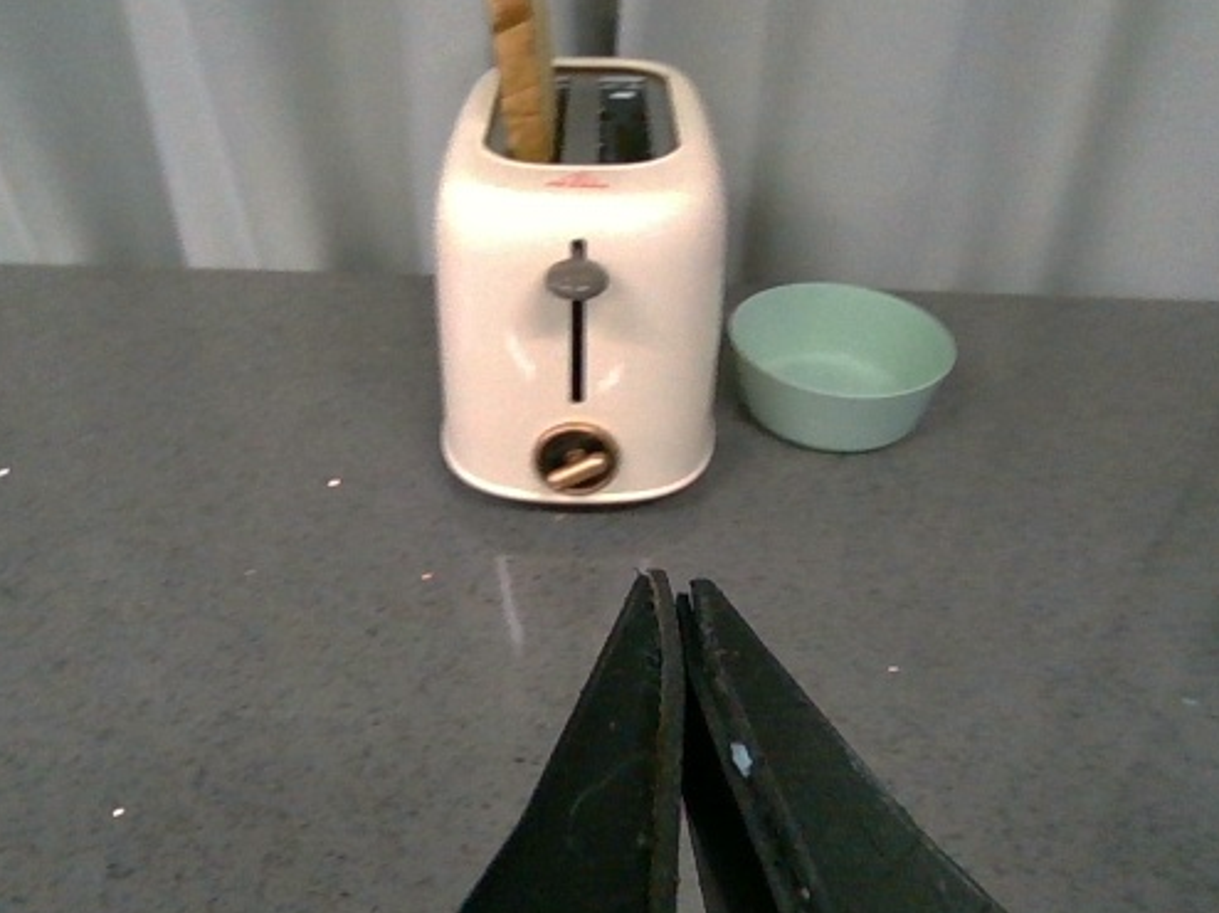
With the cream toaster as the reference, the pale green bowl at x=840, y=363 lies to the right in the picture.
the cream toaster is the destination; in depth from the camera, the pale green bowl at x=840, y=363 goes closer
